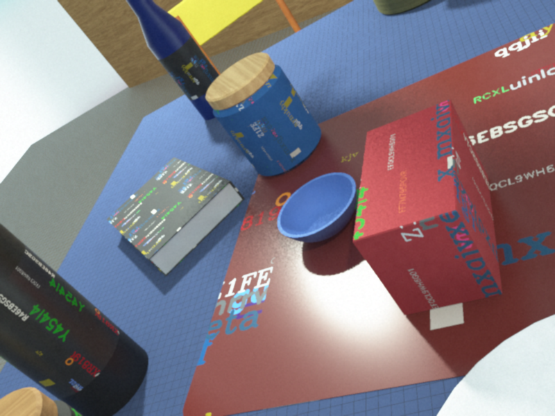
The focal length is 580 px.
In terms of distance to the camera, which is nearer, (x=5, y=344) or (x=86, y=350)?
(x=5, y=344)

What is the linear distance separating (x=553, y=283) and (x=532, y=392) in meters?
0.08

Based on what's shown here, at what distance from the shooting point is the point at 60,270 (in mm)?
783

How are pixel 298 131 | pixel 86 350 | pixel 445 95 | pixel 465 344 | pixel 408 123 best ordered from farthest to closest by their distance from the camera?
pixel 298 131
pixel 445 95
pixel 86 350
pixel 408 123
pixel 465 344

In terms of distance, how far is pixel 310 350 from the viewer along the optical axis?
0.42 metres

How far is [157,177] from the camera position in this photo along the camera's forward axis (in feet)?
2.47

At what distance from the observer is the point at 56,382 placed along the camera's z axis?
1.520 feet

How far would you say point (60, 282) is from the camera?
46.5cm

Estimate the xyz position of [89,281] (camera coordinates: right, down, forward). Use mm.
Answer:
(-232, 90, 710)

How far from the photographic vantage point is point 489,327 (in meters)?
0.35

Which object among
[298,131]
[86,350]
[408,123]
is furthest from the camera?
[298,131]

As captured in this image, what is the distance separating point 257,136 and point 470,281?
0.30 m

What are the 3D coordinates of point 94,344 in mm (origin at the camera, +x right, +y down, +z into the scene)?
(-150, 111, 471)

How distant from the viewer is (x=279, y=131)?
59.5cm

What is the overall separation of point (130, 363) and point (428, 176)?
0.30 m

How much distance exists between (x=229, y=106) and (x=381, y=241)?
285 mm

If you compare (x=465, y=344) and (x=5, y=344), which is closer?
(x=465, y=344)

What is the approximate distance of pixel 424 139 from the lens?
38.9 centimetres

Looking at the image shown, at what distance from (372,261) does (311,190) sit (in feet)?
0.60

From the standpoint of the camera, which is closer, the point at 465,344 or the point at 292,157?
the point at 465,344

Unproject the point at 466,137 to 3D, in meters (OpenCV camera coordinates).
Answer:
(0.137, -0.051, 0.417)

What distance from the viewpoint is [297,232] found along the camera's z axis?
1.692 ft

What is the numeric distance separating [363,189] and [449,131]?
68mm
